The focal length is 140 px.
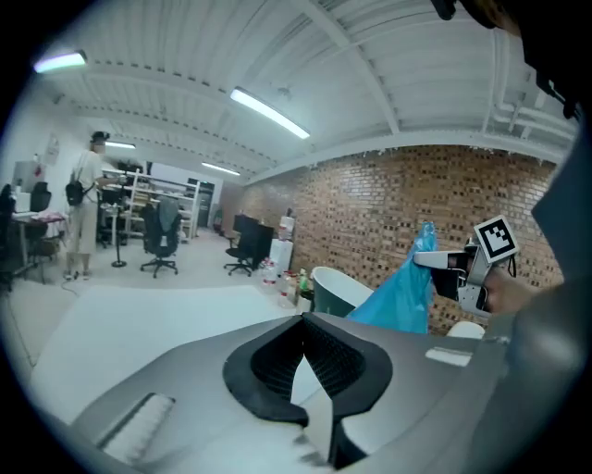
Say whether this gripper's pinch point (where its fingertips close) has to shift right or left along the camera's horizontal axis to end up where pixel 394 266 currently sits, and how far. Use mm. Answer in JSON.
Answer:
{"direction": "right", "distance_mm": 1075}

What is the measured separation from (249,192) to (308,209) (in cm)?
315.4

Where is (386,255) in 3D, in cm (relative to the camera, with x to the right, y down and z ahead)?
(102.2, 19.9, 147.3)

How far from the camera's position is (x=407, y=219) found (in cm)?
132.1

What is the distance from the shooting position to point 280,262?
245.5cm

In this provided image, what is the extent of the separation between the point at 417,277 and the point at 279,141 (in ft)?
10.453

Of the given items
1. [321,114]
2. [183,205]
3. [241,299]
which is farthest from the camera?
[183,205]

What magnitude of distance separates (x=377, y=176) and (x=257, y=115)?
6.992 ft

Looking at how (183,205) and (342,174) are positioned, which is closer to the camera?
(342,174)

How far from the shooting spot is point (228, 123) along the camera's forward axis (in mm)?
2052

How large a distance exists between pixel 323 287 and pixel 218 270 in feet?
7.085

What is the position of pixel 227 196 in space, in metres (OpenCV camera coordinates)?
(-3.013, -1.782, 5.366)

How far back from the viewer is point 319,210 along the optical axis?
228.5cm

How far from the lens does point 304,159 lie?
8.748ft

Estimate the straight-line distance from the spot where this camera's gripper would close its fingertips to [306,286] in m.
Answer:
1.831

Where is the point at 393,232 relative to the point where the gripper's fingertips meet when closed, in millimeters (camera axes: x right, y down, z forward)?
(1084, -125, 1320)

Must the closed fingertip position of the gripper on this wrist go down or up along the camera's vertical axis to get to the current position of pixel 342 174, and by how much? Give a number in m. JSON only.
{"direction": "up", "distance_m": 1.052}

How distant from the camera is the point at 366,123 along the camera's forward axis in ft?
5.203

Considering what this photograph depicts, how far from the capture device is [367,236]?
1662 millimetres

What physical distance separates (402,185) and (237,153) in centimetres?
378.0

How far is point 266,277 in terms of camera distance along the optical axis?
2093 mm

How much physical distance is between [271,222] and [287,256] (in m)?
1.174

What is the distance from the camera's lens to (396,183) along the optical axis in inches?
55.96

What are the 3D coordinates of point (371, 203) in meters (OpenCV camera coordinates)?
(0.936, -0.463, 1.654)

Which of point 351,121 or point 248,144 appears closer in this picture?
point 351,121

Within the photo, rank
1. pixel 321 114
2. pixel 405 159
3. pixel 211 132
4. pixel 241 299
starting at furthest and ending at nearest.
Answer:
1. pixel 211 132
2. pixel 321 114
3. pixel 405 159
4. pixel 241 299
